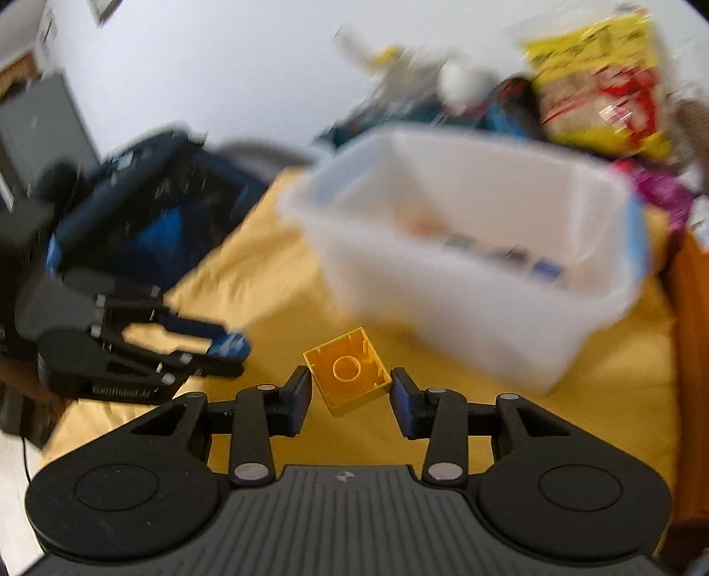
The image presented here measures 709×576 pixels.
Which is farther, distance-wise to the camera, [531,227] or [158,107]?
[158,107]

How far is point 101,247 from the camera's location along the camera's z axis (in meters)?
0.499

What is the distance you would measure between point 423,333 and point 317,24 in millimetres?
771

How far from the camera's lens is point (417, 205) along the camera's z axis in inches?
15.96

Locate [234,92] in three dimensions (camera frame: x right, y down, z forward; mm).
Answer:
(-383, -661, 861)

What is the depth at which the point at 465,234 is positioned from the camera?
39.1 cm

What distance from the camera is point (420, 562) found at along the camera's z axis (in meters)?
0.036

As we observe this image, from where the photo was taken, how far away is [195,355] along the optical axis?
0.188m

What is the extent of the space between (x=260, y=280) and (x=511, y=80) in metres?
0.539

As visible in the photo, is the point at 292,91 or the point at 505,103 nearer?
the point at 505,103

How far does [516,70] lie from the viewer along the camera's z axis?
0.471 m

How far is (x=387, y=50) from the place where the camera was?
1.504 feet

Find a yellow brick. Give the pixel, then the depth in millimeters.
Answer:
[348,370], 137 millimeters

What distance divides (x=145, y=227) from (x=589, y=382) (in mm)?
789

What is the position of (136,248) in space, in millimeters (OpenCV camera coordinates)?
(-472, -108, 599)

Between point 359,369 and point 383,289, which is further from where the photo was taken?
point 383,289

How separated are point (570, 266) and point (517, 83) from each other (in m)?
0.366

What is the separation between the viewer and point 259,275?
16.30 inches
